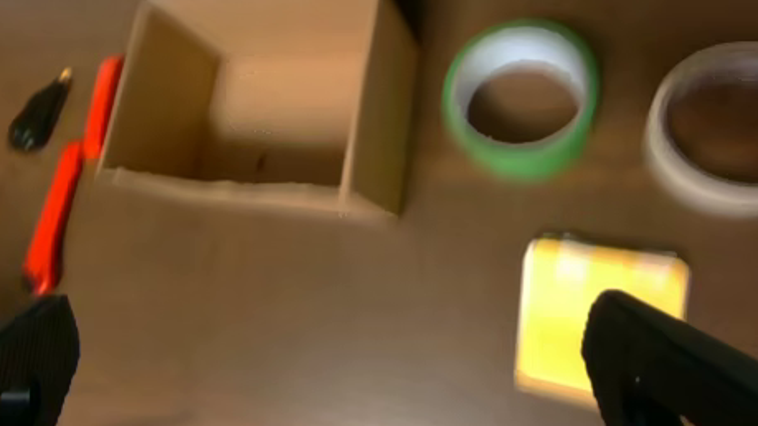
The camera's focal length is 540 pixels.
Does the white tape roll at (748, 61) lie left or right of the jaws?
=> right
Forward distance along the gripper's axis, fingertips to the yellow block, in centimeters? Round it.
=> 18 cm
Do you know how far the fingertips are from the green tape roll at (527, 45), in centimeters? Round it.
=> 30 cm
hmm, the yellow block... left of my hand or right?
=> right
